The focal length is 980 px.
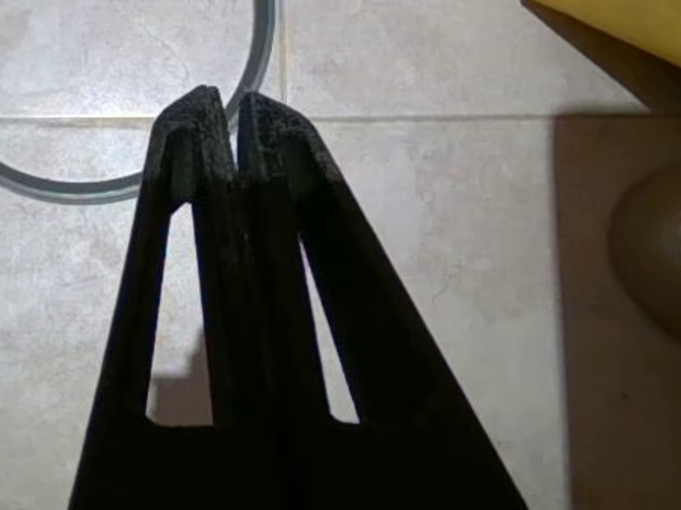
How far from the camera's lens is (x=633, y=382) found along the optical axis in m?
0.685

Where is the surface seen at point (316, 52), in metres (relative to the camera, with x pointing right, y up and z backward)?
(-0.017, 0.136, -0.650)

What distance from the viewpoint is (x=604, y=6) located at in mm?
616

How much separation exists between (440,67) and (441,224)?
105 mm

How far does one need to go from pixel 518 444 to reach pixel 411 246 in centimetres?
14.3

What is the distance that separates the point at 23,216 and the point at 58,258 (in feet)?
0.118

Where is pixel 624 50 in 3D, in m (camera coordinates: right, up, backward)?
(0.186, 0.139, -0.688)

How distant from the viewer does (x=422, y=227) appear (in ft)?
2.171

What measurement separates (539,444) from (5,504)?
34.4 cm

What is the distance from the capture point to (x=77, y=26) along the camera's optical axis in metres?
0.622

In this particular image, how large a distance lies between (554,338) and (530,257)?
0.055 meters

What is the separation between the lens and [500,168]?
2.205 feet

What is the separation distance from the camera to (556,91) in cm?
67.9

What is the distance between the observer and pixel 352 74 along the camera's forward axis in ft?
2.147

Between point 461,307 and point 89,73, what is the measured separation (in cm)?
28.8

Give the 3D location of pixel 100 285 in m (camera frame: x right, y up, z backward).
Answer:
(-0.156, -0.020, -0.623)

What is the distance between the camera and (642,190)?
664mm

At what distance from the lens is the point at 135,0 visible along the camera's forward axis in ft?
2.065
